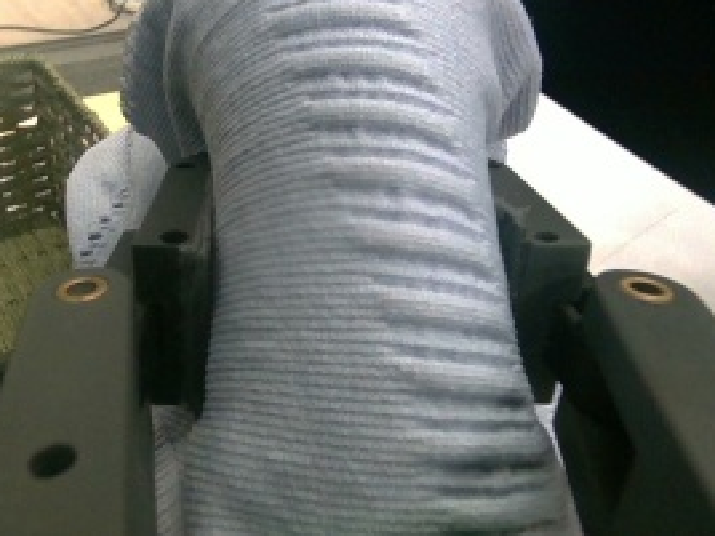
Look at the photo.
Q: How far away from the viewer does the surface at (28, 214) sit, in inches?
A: 14.3 in
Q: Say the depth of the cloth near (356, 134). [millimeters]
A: 83 mm
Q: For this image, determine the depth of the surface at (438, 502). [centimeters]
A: 7.4 cm
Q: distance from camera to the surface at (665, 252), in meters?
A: 0.574 m
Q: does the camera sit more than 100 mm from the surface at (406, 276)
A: nope
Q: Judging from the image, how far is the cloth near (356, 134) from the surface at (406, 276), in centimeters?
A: 2.1 cm
